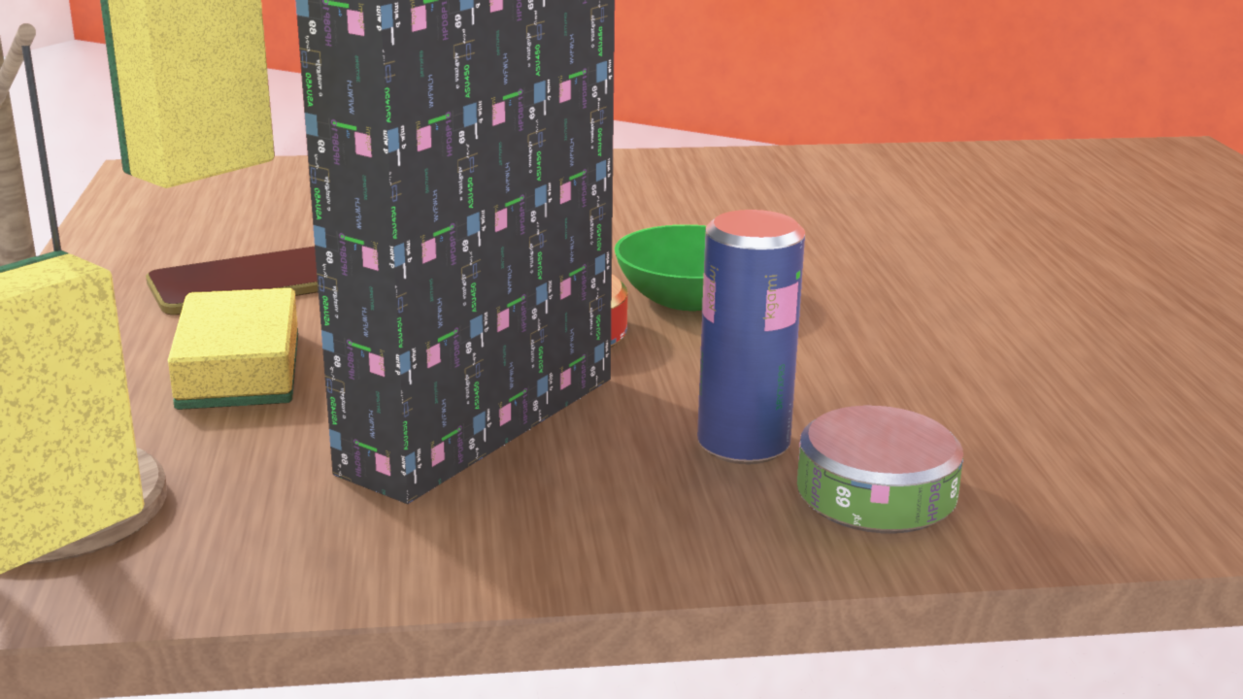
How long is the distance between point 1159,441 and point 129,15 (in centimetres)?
60.0

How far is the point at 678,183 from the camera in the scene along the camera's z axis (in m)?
1.270

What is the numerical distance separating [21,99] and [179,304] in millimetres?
3686

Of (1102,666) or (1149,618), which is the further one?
(1102,666)

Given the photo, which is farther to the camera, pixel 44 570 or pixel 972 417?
pixel 972 417

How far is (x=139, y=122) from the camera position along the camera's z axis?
0.656 m

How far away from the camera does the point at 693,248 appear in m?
1.060

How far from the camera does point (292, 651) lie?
65.7cm

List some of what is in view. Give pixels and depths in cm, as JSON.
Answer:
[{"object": "can", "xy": [750, 335], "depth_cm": 76.8}]

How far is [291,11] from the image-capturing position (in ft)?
14.937

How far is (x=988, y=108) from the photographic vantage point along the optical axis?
3.655 metres

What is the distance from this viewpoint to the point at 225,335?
2.870 ft

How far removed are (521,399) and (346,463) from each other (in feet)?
0.355

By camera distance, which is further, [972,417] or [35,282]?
[972,417]

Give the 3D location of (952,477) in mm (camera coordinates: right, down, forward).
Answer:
(169, 65, 739)

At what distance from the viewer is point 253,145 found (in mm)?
690

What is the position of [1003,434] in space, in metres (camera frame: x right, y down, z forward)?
(0.223, 0.050, 0.842)

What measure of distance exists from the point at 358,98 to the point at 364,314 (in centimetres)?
11.1
